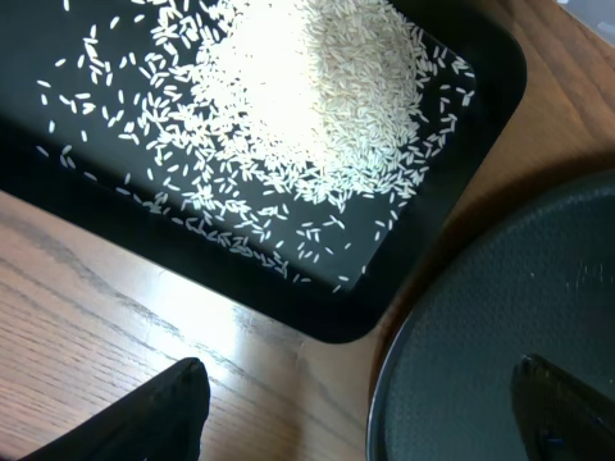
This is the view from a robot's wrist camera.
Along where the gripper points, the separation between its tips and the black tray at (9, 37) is 15.7 centimetres.
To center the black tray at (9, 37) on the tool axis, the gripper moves 17.6 centimetres left and 6.9 centimetres up.
